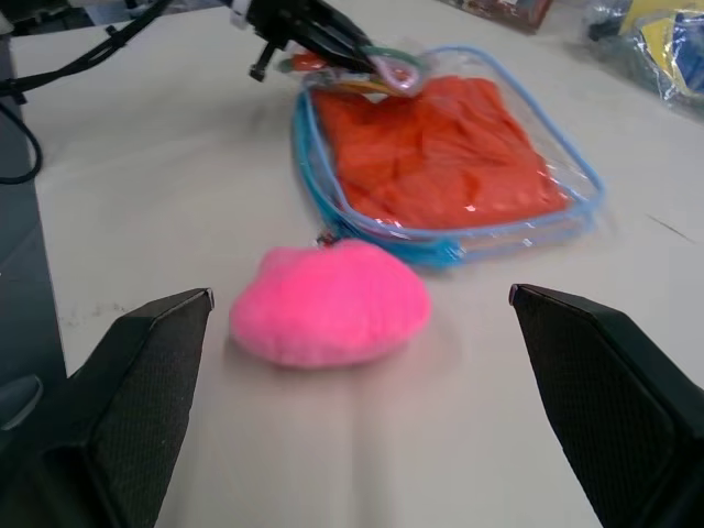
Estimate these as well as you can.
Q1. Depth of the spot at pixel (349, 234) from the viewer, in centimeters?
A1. around 27.3 centimeters

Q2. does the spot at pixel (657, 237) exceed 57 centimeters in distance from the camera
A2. no

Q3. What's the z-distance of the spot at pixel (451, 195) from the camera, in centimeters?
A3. around 27.5 centimeters

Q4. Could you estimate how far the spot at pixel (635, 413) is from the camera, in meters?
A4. around 0.062 meters

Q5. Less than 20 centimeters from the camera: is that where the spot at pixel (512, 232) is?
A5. no

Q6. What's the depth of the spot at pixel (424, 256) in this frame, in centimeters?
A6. around 25.4 centimeters

